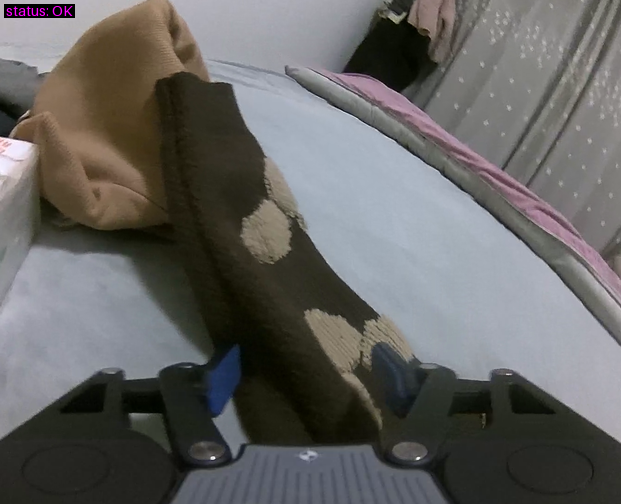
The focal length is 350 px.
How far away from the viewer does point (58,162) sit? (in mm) 138mm
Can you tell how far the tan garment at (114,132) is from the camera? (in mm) 179mm
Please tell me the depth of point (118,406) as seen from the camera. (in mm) 69mm
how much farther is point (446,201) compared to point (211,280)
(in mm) 512mm
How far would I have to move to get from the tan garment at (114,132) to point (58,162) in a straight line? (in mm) 50mm
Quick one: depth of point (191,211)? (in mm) 156mm
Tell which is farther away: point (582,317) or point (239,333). point (582,317)
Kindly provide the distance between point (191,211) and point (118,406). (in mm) 105mm
